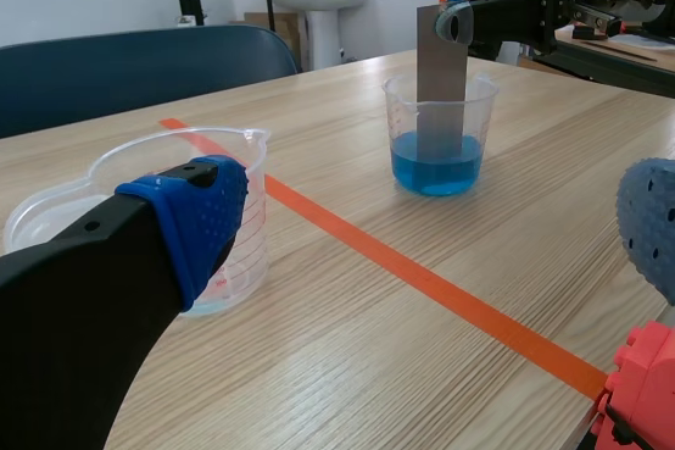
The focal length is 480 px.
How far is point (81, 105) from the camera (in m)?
0.62
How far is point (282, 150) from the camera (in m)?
0.49
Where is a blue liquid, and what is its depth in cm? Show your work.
Location: (451, 176)
Endpoints: (393, 162), (479, 167)
Size in the image = √((479 − 393)² + (167 − 162)²) = 86 px
Actual size ≈ 7.2 cm
Depth = focal length × actual size / size in the image = 480 × 7.2 / 86 = 40.2 cm
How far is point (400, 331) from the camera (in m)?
0.27
